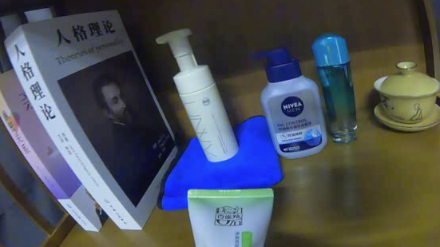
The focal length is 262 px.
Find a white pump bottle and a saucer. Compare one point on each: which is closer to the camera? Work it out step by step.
White pump bottle: pixel (204, 100), depth ~ 27.6 cm
Saucer: pixel (421, 125), depth ~ 24.3 cm
Depths: 24.3 < 27.6
Closer to the camera: saucer
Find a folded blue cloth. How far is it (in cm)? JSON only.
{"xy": [220, 171], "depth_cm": 27.3}
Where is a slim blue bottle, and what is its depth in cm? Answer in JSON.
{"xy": [335, 87], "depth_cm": 25.3}
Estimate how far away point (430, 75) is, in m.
0.29
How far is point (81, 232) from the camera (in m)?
0.28
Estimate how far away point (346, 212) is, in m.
0.20
